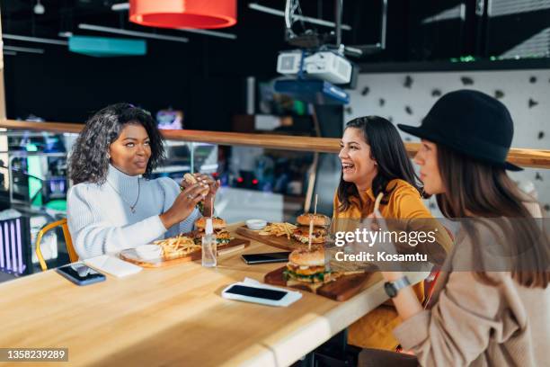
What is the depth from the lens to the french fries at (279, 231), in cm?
246.3
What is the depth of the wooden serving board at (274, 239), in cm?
237.1
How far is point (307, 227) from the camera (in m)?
2.39
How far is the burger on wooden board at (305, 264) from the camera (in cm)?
178.7
